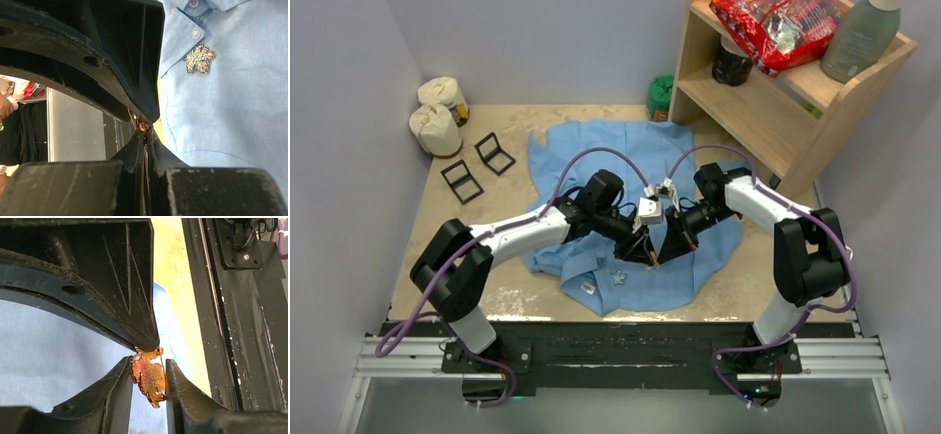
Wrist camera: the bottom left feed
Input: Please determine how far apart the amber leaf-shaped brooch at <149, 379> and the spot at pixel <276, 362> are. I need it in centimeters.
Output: 24.6 centimeters
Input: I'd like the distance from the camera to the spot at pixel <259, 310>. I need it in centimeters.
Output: 32.2 centimeters
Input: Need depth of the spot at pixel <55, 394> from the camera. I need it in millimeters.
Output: 236 millimeters
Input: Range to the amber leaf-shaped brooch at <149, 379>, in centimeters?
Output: 13.9 centimeters
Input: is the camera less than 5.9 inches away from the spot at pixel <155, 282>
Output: No
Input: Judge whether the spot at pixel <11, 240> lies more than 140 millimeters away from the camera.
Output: No
